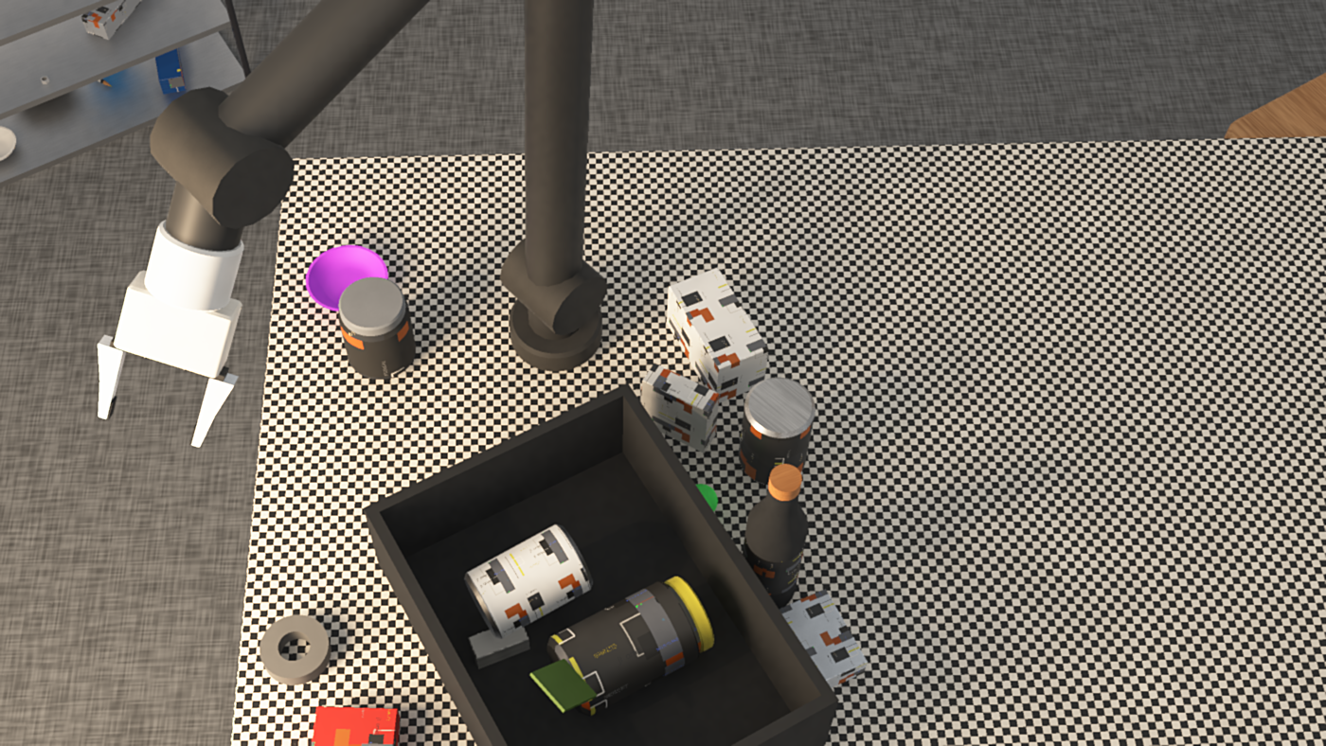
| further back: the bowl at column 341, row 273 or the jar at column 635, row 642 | the bowl |
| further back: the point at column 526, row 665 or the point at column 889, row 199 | the point at column 889, row 199 |
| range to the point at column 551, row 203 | 1.67 m |
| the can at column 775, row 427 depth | 1.73 m |
